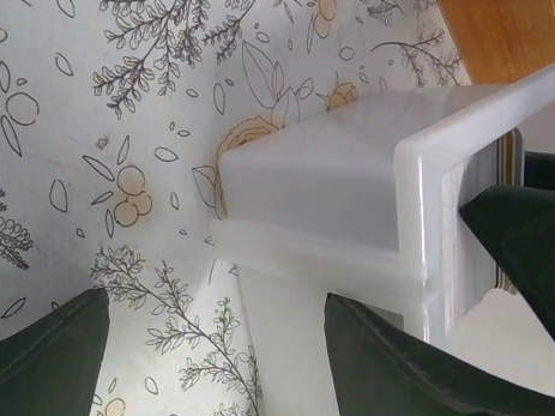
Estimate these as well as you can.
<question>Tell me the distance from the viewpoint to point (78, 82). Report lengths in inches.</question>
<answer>It's about 5.3 inches away.</answer>
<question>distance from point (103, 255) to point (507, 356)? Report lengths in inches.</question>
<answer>Best guess: 6.9 inches.</answer>
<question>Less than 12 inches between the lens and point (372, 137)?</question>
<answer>Yes</answer>
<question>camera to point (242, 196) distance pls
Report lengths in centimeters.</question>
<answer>Roughly 16.0 centimeters from the viewpoint.</answer>
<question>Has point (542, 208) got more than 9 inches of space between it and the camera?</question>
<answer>No</answer>
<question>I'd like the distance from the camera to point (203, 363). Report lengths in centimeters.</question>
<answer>18.0 centimeters, roughly.</answer>
